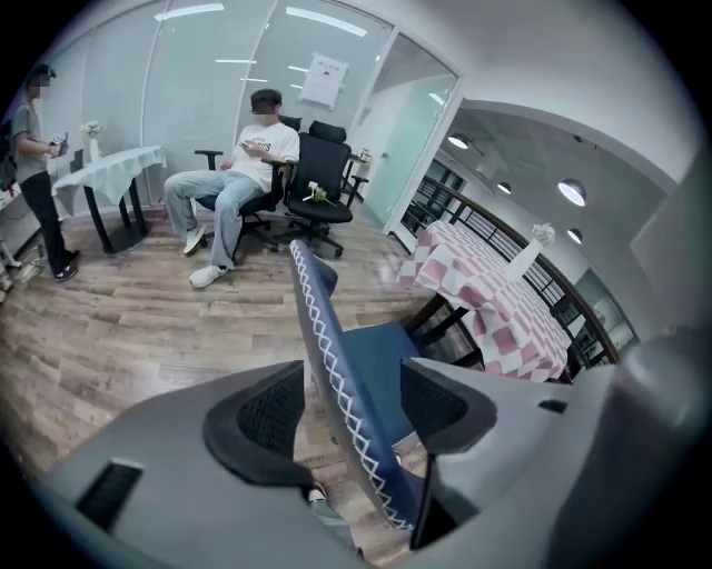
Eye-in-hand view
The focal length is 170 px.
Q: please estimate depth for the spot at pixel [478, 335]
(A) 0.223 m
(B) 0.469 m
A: B
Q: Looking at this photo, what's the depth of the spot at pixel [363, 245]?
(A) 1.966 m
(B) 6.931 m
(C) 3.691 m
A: A
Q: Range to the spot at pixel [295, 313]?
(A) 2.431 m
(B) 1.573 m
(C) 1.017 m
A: C
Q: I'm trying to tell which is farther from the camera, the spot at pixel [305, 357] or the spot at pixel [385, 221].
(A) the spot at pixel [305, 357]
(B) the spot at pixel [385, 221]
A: B
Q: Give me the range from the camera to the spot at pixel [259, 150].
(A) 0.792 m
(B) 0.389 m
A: A
